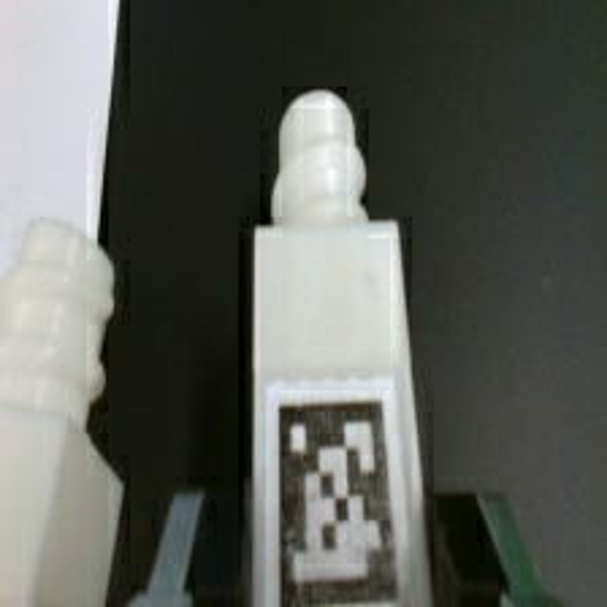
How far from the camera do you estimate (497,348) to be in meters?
0.12

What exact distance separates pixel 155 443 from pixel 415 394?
0.220ft

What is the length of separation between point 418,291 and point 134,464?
0.08 meters

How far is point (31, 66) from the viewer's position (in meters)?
0.14

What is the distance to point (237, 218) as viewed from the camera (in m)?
0.12

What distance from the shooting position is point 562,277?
124 mm

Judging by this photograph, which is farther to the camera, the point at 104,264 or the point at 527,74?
the point at 527,74

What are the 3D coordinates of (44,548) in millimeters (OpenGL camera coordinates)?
(-44, -23, -72)

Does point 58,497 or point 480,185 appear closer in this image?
point 58,497

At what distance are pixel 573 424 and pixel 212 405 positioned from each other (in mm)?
94

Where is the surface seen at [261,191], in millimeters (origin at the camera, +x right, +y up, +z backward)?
(-14, 18, -128)

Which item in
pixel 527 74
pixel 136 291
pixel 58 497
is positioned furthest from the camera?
pixel 527 74

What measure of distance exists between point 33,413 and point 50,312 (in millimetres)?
15

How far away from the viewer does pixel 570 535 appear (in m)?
0.10

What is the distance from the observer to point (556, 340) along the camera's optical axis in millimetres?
119

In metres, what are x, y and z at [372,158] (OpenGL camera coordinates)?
(0.020, 0.025, -0.133)

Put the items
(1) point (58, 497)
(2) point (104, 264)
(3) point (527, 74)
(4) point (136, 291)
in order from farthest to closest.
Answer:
(3) point (527, 74), (4) point (136, 291), (2) point (104, 264), (1) point (58, 497)

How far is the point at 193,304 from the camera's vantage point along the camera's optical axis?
0.386 feet

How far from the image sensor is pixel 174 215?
0.409 ft

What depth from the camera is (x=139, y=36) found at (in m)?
0.14

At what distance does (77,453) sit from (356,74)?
103 mm

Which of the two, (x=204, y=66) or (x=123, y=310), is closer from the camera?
(x=123, y=310)
